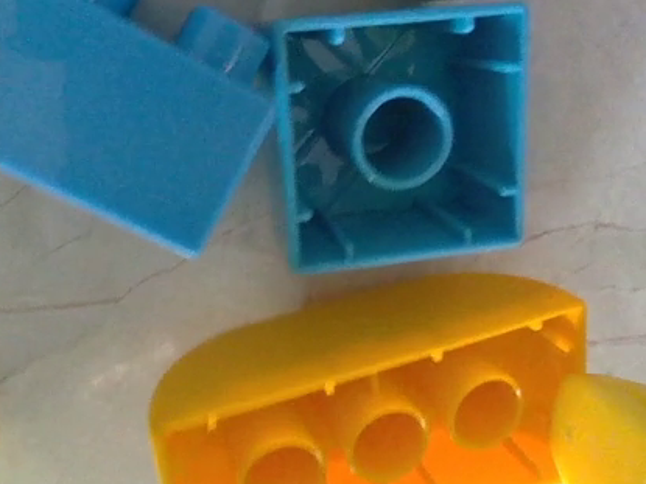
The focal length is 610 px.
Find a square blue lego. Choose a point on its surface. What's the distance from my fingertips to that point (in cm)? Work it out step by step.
Where the fingertips would meet: pixel (271, 407), depth ≈ 9.3 cm
Square blue lego: pixel (439, 64), depth ≈ 9.2 cm
Forward = object depth - fingertip depth = 9.2 - 9.3 = -0.1 cm
Right of the fingertips ≈ 2.5 cm
Down from the fingertips ≈ -5.2 cm
Straight-line distance = sqrt(forward^2 + right^2 + down^2) = sqrt((-0.1)^2 + 2.5^2 + (-5.2)^2) = 5.8 cm
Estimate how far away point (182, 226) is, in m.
0.07
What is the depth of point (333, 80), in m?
0.09
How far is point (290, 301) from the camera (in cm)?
10.4
